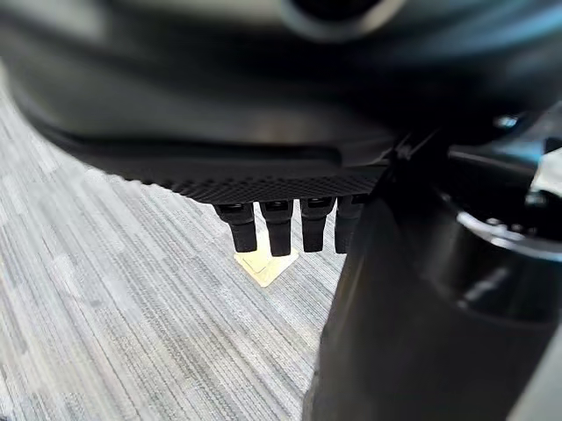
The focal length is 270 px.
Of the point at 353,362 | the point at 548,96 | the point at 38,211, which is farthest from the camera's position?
the point at 38,211

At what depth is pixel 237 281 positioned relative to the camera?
71.8cm

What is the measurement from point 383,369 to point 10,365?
39.86 inches

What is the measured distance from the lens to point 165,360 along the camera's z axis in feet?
2.13

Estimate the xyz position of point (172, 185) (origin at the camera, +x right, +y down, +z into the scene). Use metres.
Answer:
(-0.034, -0.010, 0.075)

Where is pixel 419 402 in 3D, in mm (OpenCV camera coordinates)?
(28, 41, 60)

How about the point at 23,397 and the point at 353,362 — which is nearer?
the point at 353,362

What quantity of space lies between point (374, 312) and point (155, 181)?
67mm

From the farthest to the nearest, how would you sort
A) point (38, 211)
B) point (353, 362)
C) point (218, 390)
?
point (38, 211) → point (218, 390) → point (353, 362)

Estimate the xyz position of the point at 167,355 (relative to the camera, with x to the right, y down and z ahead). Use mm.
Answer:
(-310, 331, 653)

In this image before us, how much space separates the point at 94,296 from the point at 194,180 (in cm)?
87.0

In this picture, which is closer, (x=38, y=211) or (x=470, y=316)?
(x=470, y=316)

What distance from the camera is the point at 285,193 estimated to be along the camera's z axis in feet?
0.28

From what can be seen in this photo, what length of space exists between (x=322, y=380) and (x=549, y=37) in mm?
101

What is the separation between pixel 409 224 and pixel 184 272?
30.35 inches

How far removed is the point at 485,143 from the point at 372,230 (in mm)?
29

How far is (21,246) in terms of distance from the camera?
81.5 cm

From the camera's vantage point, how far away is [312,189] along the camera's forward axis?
0.269 ft

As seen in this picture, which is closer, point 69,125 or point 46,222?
point 69,125

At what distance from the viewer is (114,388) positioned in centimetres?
63.0

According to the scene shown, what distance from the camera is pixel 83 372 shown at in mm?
650

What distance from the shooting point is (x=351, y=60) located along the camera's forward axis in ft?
0.15

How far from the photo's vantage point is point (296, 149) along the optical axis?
6.1cm
